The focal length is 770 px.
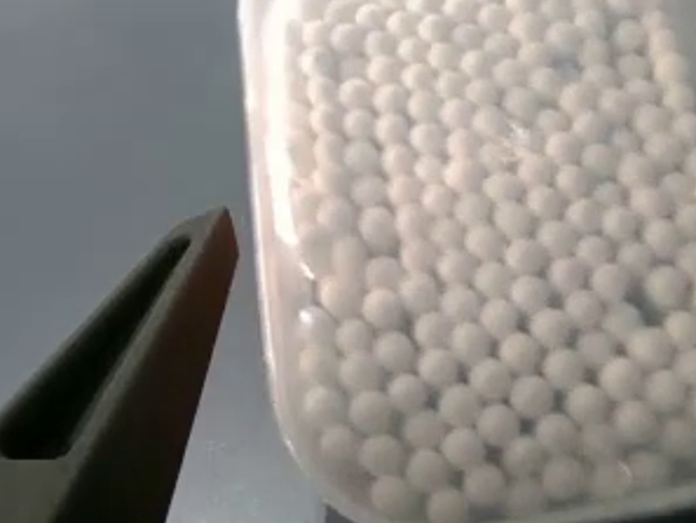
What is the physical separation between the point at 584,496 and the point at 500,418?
0.01 meters

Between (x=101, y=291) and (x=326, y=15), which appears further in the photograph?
(x=101, y=291)

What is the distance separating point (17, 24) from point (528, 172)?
17.3 centimetres

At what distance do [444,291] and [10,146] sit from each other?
0.15m

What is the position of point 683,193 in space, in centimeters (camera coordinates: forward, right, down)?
(8.7, 4.0, -0.8)

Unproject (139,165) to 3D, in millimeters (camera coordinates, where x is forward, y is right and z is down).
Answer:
(192, -49, -23)

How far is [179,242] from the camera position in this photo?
11.5cm

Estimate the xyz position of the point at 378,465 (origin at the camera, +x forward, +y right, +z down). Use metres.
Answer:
(0.084, 0.003, 0.022)

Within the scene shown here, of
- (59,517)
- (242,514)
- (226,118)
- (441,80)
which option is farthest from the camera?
(226,118)

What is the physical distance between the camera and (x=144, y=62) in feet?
0.67

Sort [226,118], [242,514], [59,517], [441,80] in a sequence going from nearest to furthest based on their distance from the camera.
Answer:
[59,517] < [441,80] < [242,514] < [226,118]

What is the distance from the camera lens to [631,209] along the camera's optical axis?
0.289ft

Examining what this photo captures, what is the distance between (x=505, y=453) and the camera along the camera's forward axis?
82 mm

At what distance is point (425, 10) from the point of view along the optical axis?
0.10 meters

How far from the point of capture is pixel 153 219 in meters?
0.18

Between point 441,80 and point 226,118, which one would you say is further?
point 226,118

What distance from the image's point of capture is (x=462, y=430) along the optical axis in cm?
8.3

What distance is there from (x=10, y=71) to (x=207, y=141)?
60mm

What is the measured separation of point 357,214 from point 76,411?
39mm

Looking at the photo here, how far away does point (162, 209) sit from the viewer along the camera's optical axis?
186 mm

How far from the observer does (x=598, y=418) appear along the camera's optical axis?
81 mm

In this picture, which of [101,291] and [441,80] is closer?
[441,80]
